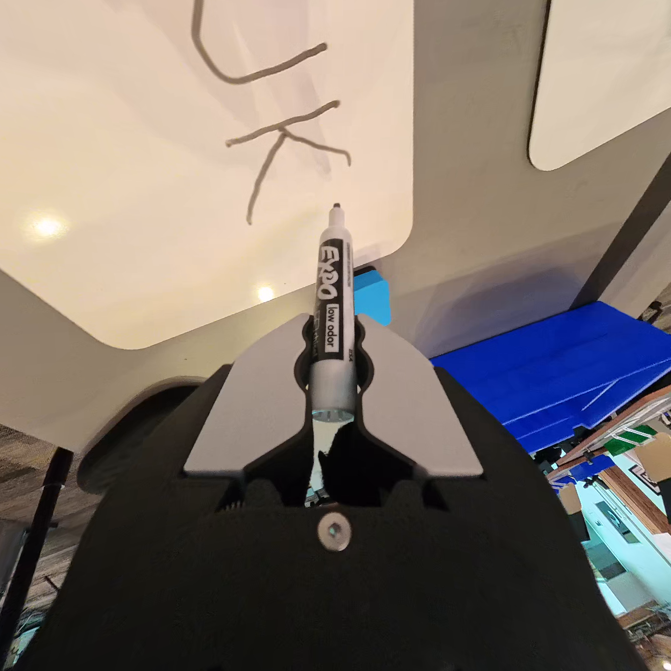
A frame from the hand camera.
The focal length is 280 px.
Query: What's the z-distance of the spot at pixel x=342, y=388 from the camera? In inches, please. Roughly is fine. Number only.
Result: 4
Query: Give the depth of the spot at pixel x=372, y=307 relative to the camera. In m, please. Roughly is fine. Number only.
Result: 0.22
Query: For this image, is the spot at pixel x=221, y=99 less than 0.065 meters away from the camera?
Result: no
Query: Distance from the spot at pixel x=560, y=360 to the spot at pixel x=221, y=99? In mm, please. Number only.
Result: 379
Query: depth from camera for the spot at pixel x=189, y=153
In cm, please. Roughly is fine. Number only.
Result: 14
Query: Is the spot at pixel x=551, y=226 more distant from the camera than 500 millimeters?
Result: no
